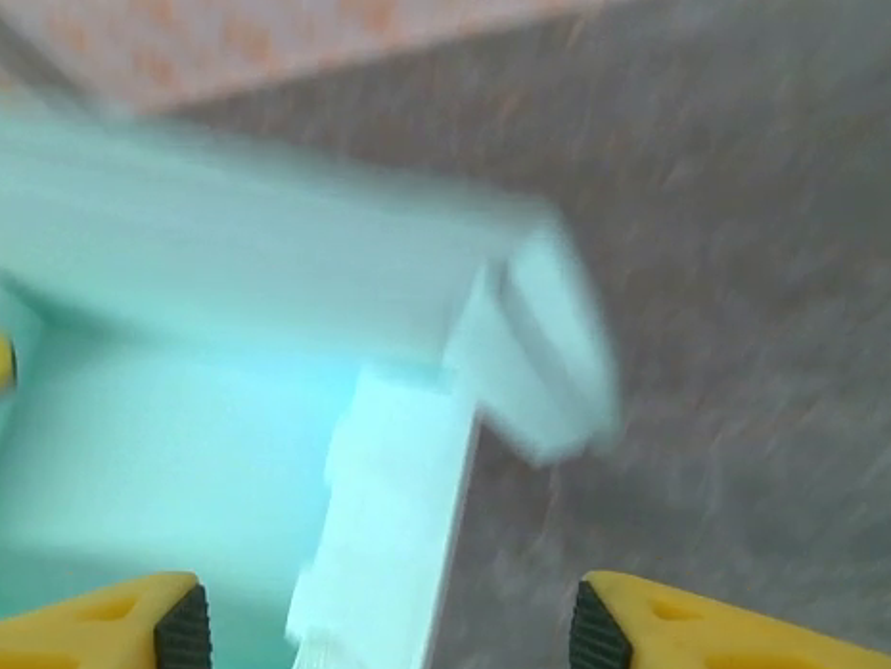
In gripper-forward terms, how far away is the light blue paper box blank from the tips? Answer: 0.137 meters
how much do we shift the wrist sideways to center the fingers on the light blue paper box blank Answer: Left: 0.037 meters
